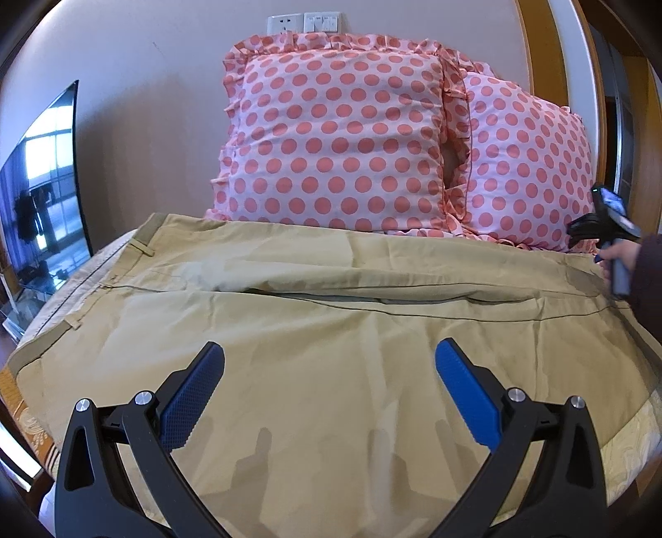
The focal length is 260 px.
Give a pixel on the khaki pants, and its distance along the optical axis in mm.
(331, 331), 204 mm

